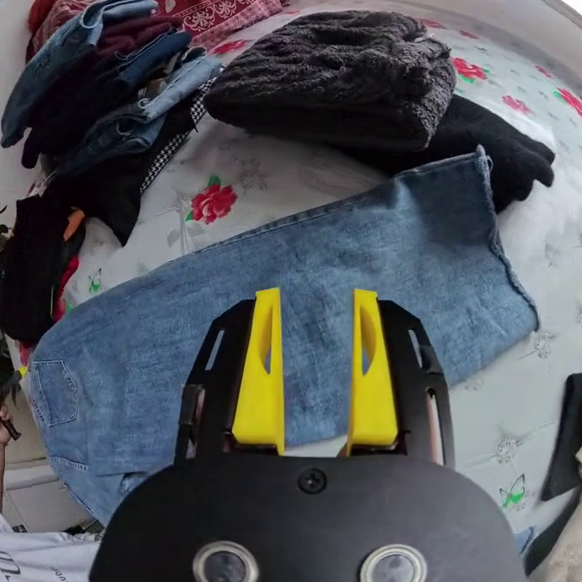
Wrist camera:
Please determine how far apart pixel <433, 234> and pixel <294, 279> are. Answer in m. Answer in JSON. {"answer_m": 0.171}
Can you estimate how far pixel <217, 387> is from pixel <217, 376> in m? Answer in JSON. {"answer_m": 0.004}
Given pixel <380, 181> and pixel <217, 376>, return the one farther from the camera. Answer in JSON. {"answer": "pixel <380, 181>"}
Pixel <433, 234> is how far from the camera in m? Answer in JSON. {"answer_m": 0.243}
How far is pixel <294, 279> from me, looking through this camera in m? Answer in JSON. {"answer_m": 0.256}
camera to pixel <466, 255> longer than camera to pixel <217, 387>? Answer in JSON. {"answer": true}
Is distance camera to pixel <346, 161> smaller than 0.5m? Answer in JSON. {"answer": true}
